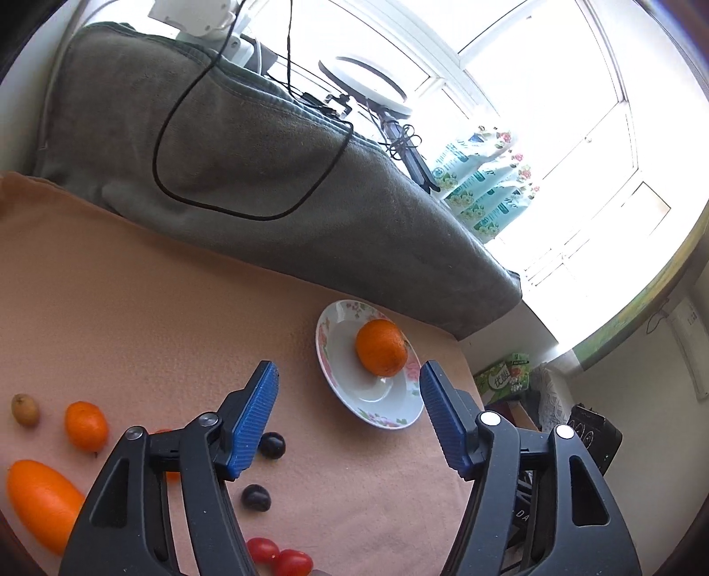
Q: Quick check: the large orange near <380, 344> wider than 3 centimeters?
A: yes
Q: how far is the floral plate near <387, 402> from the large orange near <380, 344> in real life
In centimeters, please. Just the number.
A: 8.0
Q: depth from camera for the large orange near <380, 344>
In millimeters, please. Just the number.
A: 313
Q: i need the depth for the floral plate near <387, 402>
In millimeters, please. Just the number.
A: 323
